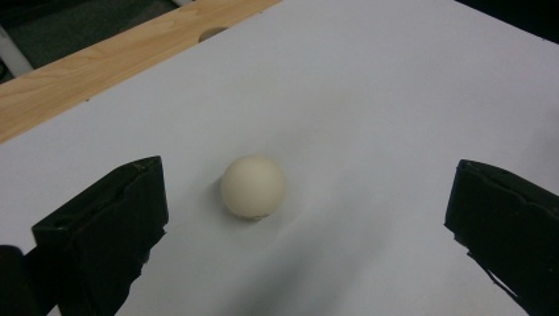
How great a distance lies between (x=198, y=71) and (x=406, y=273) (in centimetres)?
23.3

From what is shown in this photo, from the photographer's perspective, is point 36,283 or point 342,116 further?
point 342,116

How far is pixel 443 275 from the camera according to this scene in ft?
0.578

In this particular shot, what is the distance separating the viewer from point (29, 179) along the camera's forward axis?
7.70 inches

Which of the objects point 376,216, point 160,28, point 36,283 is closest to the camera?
point 36,283

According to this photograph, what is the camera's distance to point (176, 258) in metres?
0.173

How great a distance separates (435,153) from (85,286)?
238mm

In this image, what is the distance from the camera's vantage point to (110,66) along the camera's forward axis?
0.957ft

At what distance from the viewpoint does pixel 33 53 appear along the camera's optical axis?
119.8 centimetres

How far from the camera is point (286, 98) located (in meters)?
0.252

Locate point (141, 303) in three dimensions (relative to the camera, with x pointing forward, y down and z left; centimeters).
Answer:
(15.9, 8.1, 7.7)

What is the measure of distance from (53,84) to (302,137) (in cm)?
24.7

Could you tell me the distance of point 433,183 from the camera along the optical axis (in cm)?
21.2

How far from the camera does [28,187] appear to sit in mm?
192

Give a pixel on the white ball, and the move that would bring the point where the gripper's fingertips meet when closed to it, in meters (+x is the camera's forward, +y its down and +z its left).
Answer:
(253,186), offset (0.051, 0.008, 0.024)

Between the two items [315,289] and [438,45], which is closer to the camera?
[315,289]

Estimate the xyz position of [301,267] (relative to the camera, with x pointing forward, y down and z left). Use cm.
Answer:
(17.4, 6.7, -1.3)

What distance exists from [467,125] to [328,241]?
166 millimetres
